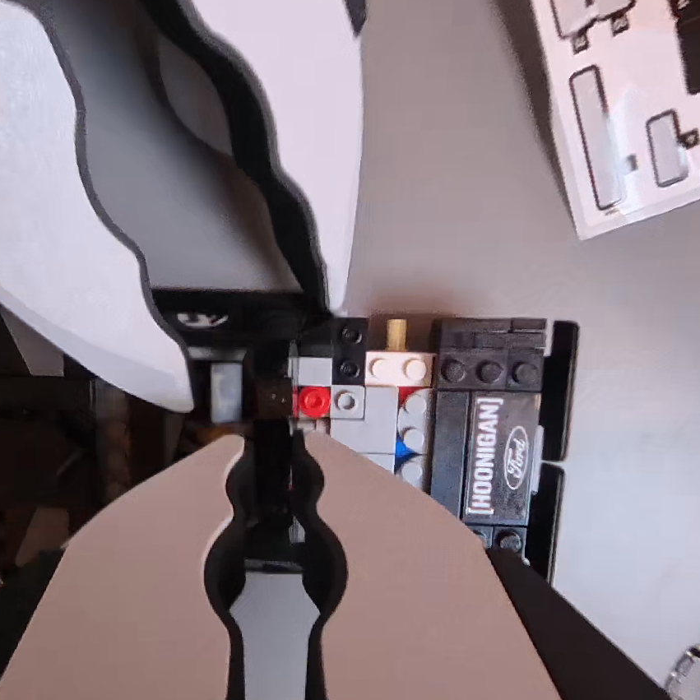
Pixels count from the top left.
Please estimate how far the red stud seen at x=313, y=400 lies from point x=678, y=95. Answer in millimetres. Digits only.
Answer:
109
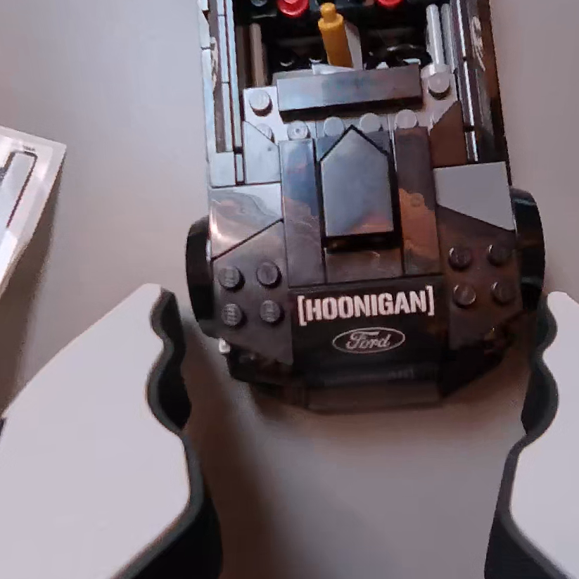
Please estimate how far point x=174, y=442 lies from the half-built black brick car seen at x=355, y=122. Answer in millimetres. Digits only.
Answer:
81
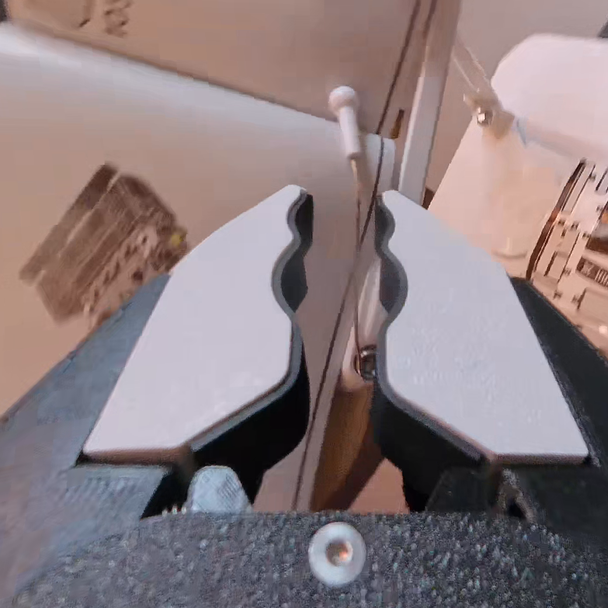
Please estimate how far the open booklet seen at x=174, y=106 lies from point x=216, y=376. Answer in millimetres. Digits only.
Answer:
105
